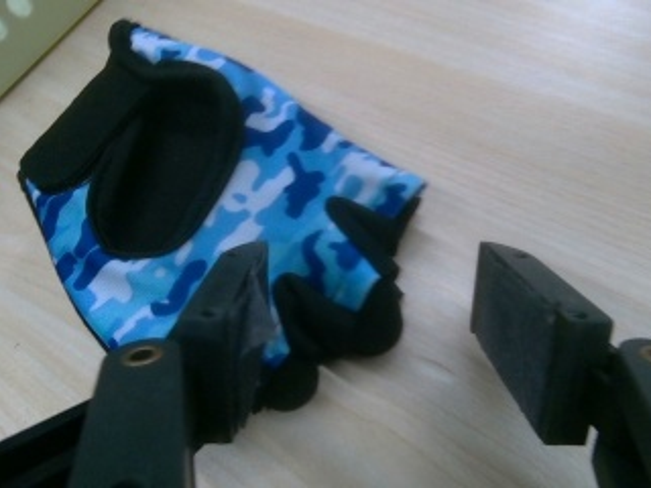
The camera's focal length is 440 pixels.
Is the point at column 361, row 454 at a shallower depth than the point at column 507, row 25? Write 1 for yes and 0 for no. 1
Which of the point at column 237, row 395 and the glove at pixel column 206, row 173 is at the front, depth-wise? Tell me briefly. The point at column 237, row 395.
I need to know which is nearer the camera, the point at column 310, row 163 or the point at column 637, row 334. Tell me briefly. The point at column 637, row 334 is closest.
The point at column 621, row 104 — depth? In inches, please. Tell me briefly. Roughly 5.3 inches.
Find out if the point at column 365, row 112 is farther than 3 inches from the camera
Write 1 for yes and 0 for no. 1
Let me check the distance from the glove at pixel column 206, row 173 to the point at column 507, row 25. In inches, please. Tell me briefly. I'd say 4.7 inches.
